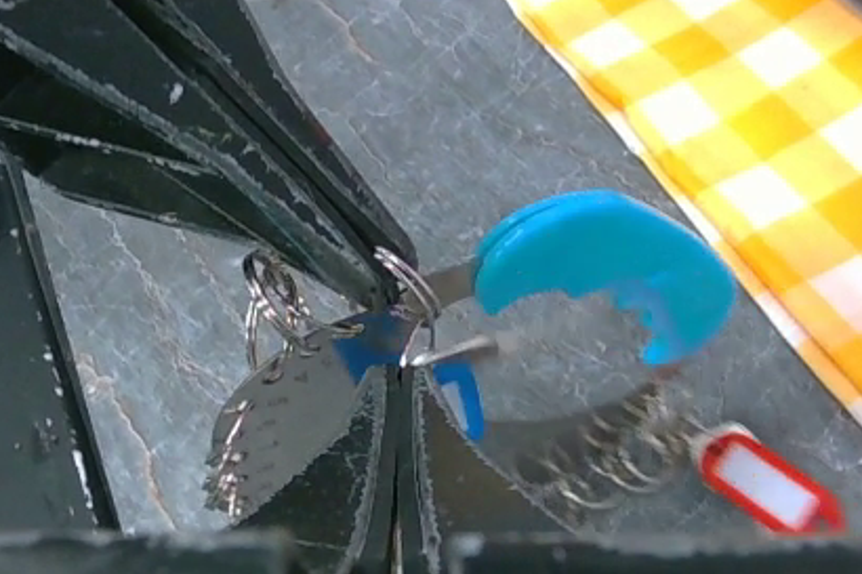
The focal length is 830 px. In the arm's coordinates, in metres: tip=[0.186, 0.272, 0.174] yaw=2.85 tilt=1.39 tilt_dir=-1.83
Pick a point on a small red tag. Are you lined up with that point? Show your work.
Small red tag: pixel (736, 465)
Going straight down, the gripper lands at: (497, 553)
Gap right in the image ≈ 0.082 m
Gap up in the image ≈ 0.023 m
Image right, in the arm's axes = (cos(yaw), sin(yaw)) = (cos(2.85), sin(2.85)) = (-0.958, 0.287)
Image up, in the arm's axes = (-sin(yaw), cos(yaw)) = (-0.287, -0.958)
Move = gap right · image right + gap up · image up = 0.082 · (-0.958, 0.287) + 0.023 · (-0.287, -0.958) = (-0.085, 0.002) m
Target = tip + move = (0.186, 0.272) + (-0.085, 0.002) = (0.101, 0.274) m
Distance to move = √((-0.085)² + 0.002²) = 0.085 m
Lined up (within 0.02 m)? 0.085 ≥ 0.02, so no
